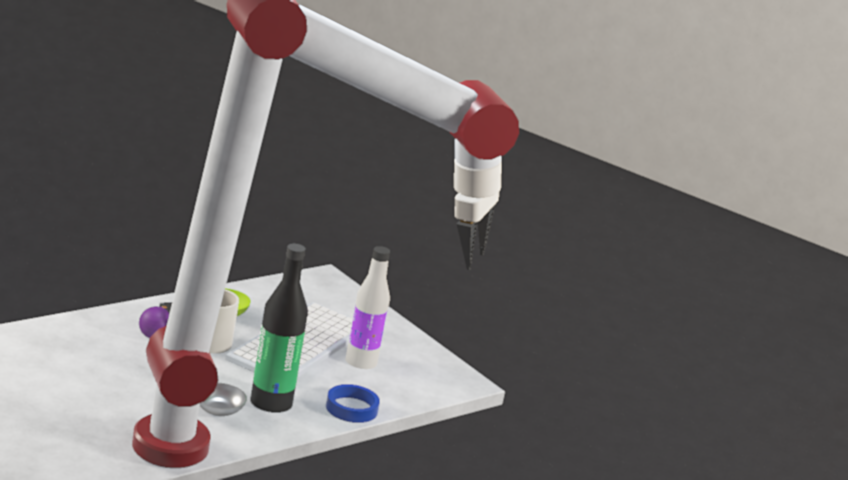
Q: i need the depth for the bowl at pixel x=225, y=400
Tell me briefly.
A: About 9.9 ft.
Q: Depth check: is the spot at x=647, y=343 in front of the bottle at pixel x=281, y=339 from the camera's point of view?
A: No
Q: distance camera the spot at x=315, y=360
Tell me briefly.
A: 10.5 ft from the camera.
Q: Give the range difference of the spot at x=361, y=108 relative to the spot at x=245, y=356. Tell me briefly.
A: Roughly 10.4 ft farther from the camera.
Q: Determine whether the spot at x=284, y=42 is positioned at a distance of less than 5 ft from the camera.
A: No
Q: How far back from the lens is the spot at x=116, y=462? Tell me briefly.
A: Somewhere near 9.2 ft.
Q: In this photo, does the spot at x=414, y=81 lie less than 6 ft from the point the shot was taken from?
A: No
Q: If you measured straight from the bowl at pixel x=225, y=400 to the spot at x=284, y=42 with a ruler, what would you get? Answer in a sentence.
A: I'd say 2.5 ft.
